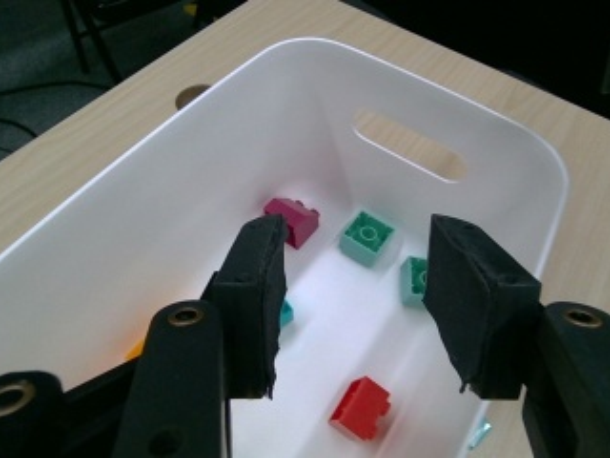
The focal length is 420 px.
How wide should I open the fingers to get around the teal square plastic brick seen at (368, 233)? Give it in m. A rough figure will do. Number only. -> 0.03
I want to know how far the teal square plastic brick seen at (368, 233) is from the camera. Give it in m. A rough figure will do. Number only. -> 0.33
